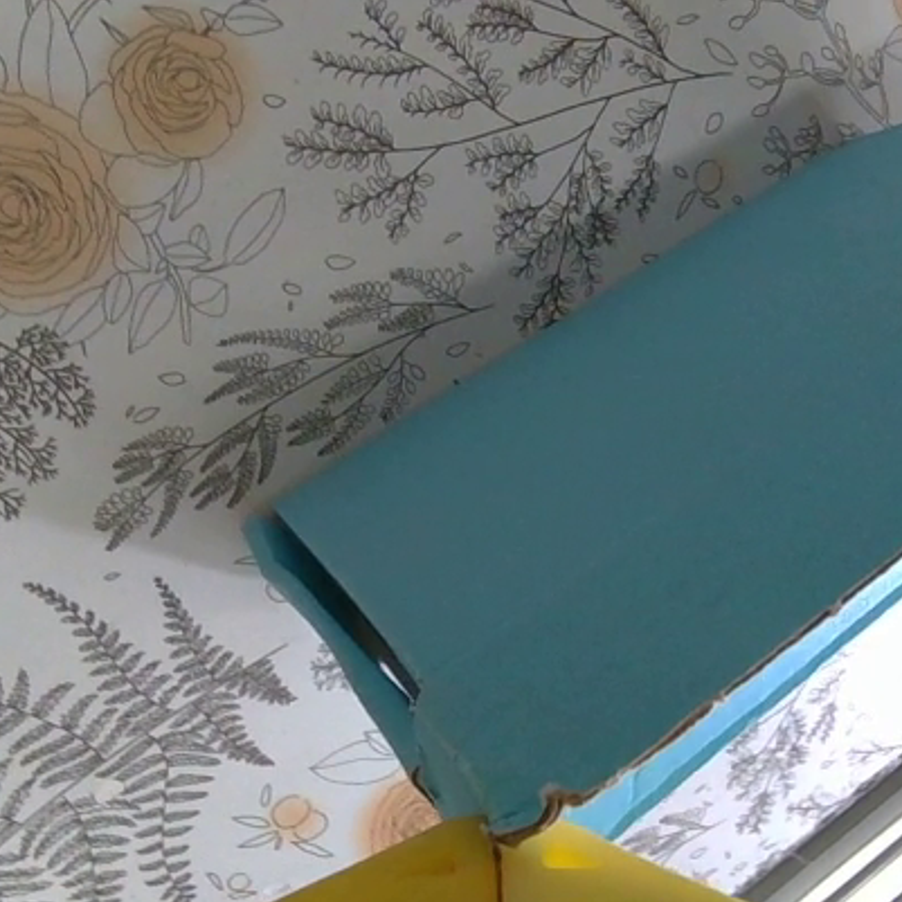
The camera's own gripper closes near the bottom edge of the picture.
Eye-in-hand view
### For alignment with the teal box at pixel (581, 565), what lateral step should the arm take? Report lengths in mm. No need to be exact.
I'd say 10 mm to the right.

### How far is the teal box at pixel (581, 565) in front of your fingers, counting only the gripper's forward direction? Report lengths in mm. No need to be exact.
31 mm along the approach axis.

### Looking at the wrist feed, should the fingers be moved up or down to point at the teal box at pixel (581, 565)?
Up, in its own frame.

